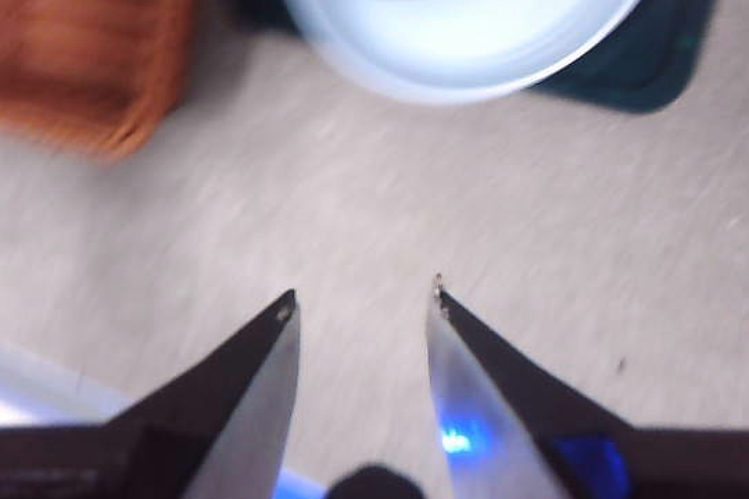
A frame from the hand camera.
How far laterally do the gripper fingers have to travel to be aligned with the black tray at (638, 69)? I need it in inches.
5.3 in to the right

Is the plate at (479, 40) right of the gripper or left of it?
right

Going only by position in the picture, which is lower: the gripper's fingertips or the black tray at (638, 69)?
the gripper's fingertips

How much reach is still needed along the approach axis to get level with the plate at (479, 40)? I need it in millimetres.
225 mm

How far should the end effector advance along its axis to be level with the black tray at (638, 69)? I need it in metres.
0.194 m

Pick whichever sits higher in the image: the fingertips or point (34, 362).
the fingertips

